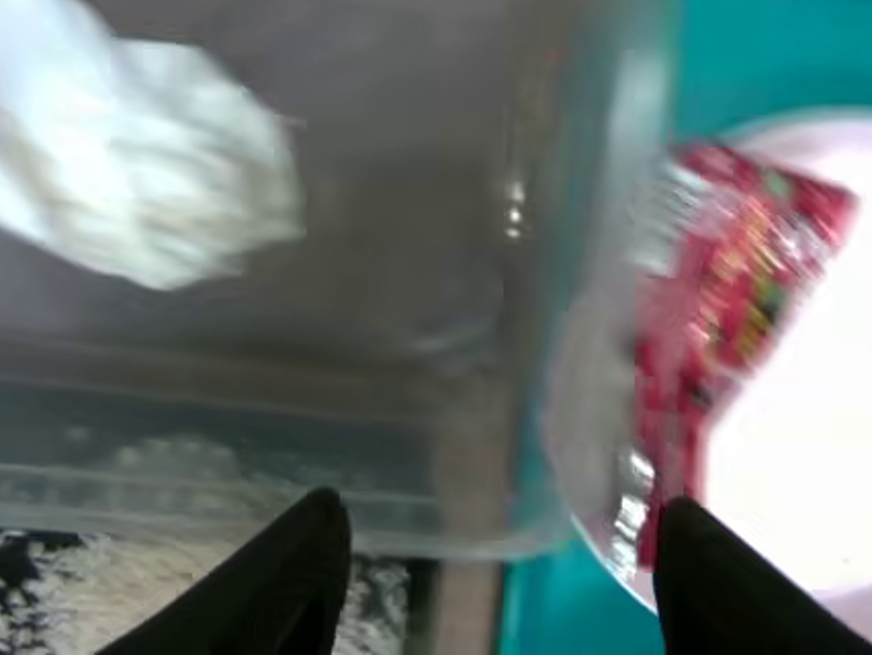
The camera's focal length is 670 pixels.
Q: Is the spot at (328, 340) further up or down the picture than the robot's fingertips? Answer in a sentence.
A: In the picture, the spot at (328, 340) appears further up.
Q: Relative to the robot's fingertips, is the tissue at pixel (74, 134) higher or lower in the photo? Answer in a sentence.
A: The tissue at pixel (74, 134) is higher in the photo.
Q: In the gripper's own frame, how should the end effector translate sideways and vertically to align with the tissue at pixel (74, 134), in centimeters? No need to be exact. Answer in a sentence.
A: Aligning the claw with the tissue at pixel (74, 134) in the tool frame takes 12 centimeters to the left and 3 centimeters up.
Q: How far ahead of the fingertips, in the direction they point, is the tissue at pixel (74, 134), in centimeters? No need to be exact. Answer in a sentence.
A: Along the tool axis, the tissue at pixel (74, 134) sits beyond the tool tip by 11 centimeters.
